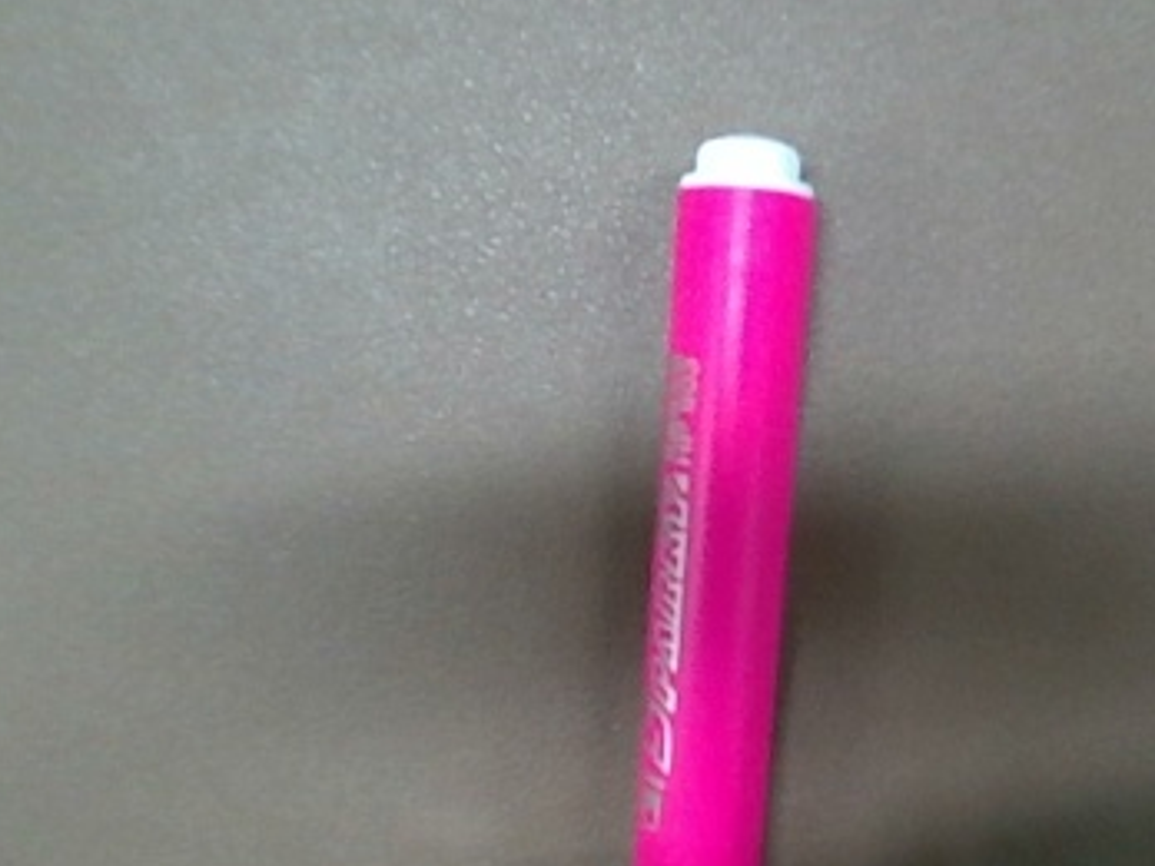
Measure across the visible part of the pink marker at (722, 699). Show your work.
Real size ~ 1.4 cm
Endpoints: (646, 694), (772, 703)
Size in pixels = sqrt((772 - 646)**2 + (703 - 694)**2) = 126 px
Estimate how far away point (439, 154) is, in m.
0.144
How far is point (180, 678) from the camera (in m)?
0.151
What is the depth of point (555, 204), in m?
0.145
